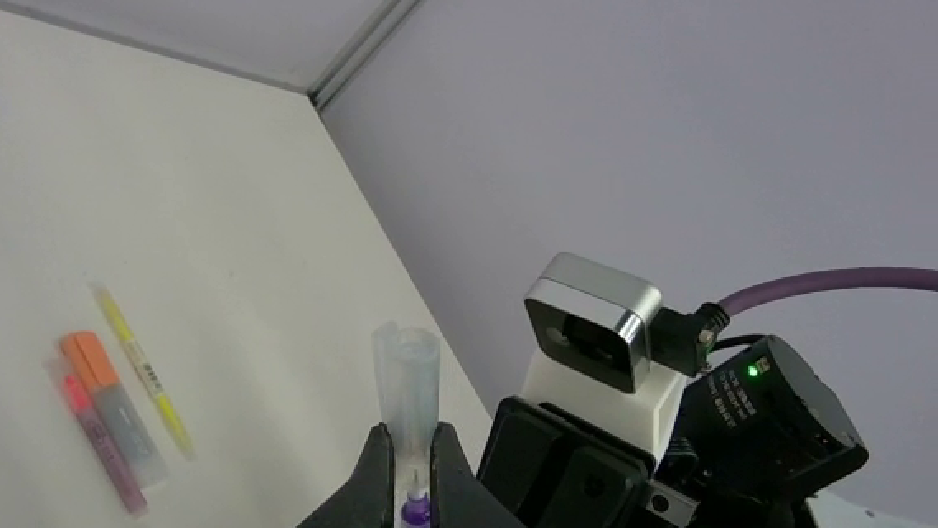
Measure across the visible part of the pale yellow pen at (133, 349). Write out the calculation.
Physical span ≈ 14.9 cm
Endpoints: (97, 286), (193, 456)
Span in the image = √((193 − 97)² + (456 − 286)²) = 195 px
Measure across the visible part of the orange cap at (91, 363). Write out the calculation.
Physical span ≈ 4.3 cm
Endpoints: (73, 333), (105, 387)
Span in the image = √((105 − 73)² + (387 − 333)²) = 63 px
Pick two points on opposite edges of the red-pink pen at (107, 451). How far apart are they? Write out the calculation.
Physical span ≈ 10.7 cm
Endpoints: (65, 374), (142, 514)
Span in the image = √((142 − 65)² + (514 − 374)²) = 160 px
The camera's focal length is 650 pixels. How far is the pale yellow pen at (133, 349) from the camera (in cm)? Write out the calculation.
Depth = focal length × physical span / span in the image = 650 × 14.9 / 195 = 49.7 cm
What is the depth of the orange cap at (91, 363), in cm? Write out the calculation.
Depth = focal length × physical span / span in the image = 650 × 4.3 / 63 = 44.4 cm
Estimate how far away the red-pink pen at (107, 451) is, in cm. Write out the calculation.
Depth = focal length × physical span / span in the image = 650 × 10.7 / 160 = 43.5 cm
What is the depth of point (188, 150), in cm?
64.4
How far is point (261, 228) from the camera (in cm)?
66.4
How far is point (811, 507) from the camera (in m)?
0.35
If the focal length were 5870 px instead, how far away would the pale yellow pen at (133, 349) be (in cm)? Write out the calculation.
Depth = focal length × physical span / span in the image = 5870 × 14.9 / 195 = 448.5 cm
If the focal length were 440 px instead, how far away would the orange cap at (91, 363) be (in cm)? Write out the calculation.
Depth = focal length × physical span / span in the image = 440 × 4.3 / 63 = 30.0 cm
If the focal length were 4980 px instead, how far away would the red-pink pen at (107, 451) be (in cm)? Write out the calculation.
Depth = focal length × physical span / span in the image = 4980 × 10.7 / 160 = 333.0 cm
